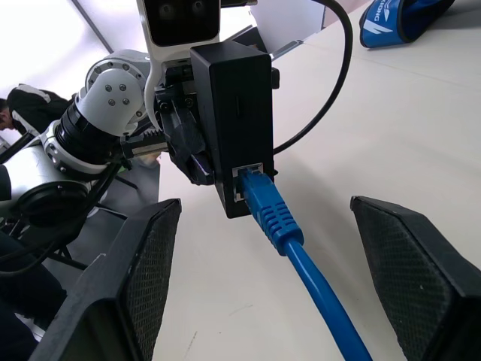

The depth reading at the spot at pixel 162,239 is 81 millimeters.
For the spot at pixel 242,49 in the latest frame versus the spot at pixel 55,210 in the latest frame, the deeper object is the spot at pixel 55,210 in the latest frame.
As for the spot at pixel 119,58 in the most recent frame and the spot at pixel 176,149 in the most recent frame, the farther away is the spot at pixel 119,58 in the most recent frame.
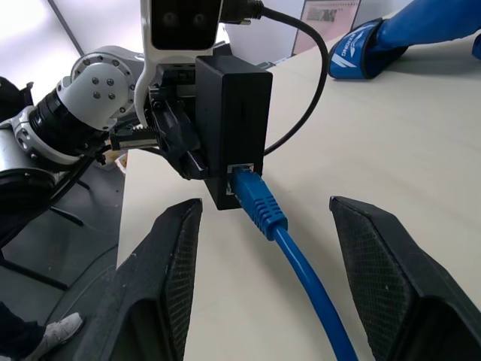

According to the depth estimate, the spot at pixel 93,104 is 246 millimeters from the camera.
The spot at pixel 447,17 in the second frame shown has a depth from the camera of 397 millimeters.
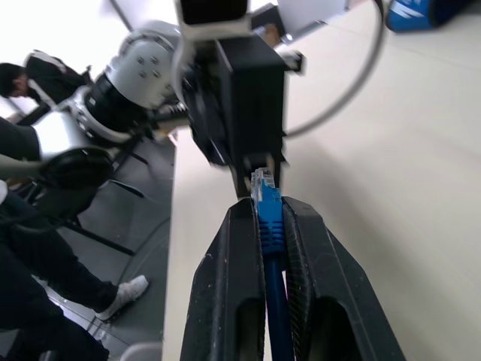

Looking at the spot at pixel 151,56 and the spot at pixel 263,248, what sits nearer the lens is the spot at pixel 263,248.
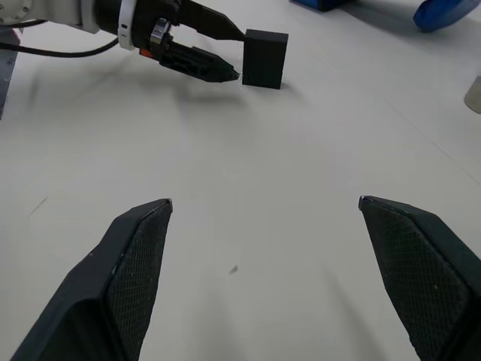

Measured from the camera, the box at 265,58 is 312 millimeters away.
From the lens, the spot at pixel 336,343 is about 163 millimeters away.
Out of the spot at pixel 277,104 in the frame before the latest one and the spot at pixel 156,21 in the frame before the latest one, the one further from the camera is the spot at pixel 156,21 in the frame before the latest one.
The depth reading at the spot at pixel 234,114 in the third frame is 128 millimeters.
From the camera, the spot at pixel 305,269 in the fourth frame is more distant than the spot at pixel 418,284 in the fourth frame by 120 millimeters.
